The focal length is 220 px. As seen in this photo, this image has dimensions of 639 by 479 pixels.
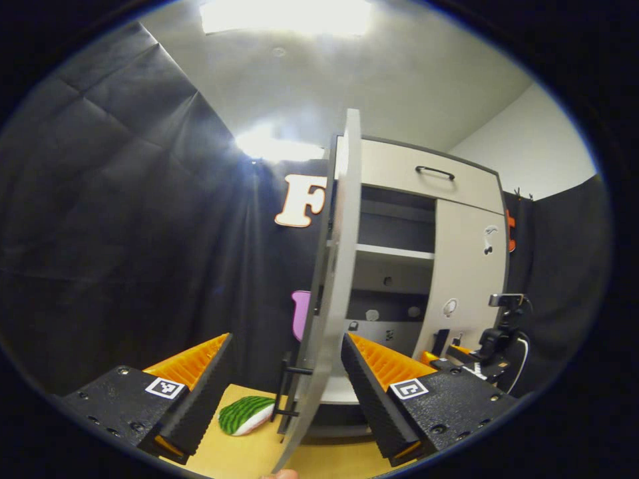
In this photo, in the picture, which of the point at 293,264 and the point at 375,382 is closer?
the point at 375,382

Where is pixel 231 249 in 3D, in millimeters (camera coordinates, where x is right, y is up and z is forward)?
(-389, -48, 890)

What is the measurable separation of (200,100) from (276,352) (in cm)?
120.9

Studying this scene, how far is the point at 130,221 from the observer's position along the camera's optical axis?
1.217 feet

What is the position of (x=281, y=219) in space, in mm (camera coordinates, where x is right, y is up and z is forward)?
(-176, 108, 972)

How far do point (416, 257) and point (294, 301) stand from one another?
0.602 m

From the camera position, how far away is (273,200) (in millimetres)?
991

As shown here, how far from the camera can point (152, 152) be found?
389 mm

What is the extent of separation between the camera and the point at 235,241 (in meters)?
0.910

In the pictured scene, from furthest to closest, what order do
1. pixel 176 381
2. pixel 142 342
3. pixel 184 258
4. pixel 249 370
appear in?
pixel 249 370, pixel 184 258, pixel 142 342, pixel 176 381

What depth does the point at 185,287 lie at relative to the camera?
1.940 ft

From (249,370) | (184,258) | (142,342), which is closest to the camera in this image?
(142,342)

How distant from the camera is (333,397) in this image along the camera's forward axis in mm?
441

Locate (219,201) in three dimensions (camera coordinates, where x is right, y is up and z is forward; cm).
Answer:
(-40.0, 18.1, 78.4)

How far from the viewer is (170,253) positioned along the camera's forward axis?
0.522 meters

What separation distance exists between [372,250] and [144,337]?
698mm

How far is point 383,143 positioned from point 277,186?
628 millimetres

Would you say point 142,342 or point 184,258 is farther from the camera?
point 184,258

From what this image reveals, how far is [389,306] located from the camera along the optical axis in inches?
27.31

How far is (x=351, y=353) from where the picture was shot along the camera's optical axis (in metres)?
0.120

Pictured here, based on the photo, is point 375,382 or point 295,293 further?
point 295,293

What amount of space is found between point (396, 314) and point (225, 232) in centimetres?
79.6

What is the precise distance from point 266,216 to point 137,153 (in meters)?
0.673
